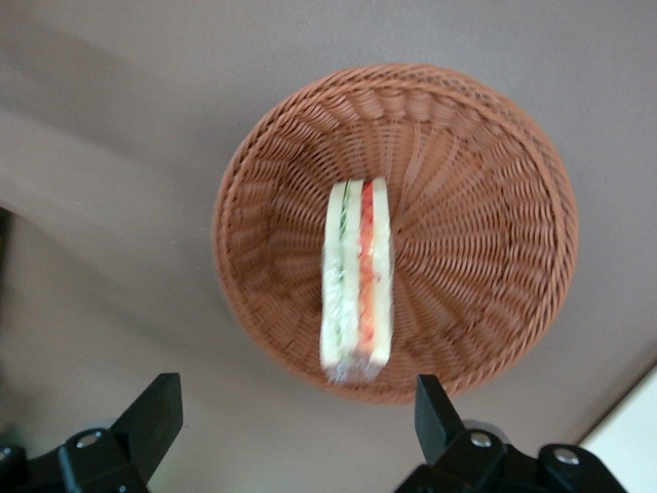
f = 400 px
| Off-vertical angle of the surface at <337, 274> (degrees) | 47 |
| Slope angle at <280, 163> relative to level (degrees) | 62 |
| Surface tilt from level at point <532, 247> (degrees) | 64 |
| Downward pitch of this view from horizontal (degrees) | 69 |
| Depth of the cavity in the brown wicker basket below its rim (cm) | 4.3 |
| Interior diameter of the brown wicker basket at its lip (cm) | 27.3 |
